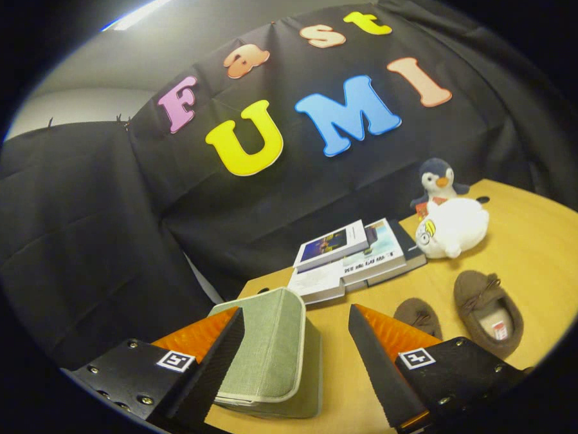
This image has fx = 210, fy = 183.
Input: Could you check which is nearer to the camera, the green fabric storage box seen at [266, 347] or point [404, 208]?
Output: green fabric storage box seen at [266, 347]
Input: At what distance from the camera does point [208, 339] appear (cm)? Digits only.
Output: 9.2
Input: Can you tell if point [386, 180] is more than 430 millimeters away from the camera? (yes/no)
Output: yes
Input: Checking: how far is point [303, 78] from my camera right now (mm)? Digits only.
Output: 709
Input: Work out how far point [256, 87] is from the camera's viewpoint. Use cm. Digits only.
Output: 76.4
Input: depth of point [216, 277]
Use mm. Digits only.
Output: 1114
